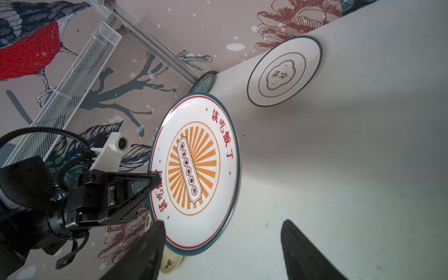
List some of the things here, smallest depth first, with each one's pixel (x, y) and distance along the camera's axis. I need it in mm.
1. beige bowl: [170, 260]; 393 mm
2. white metal rack: [57, 112]; 425 mm

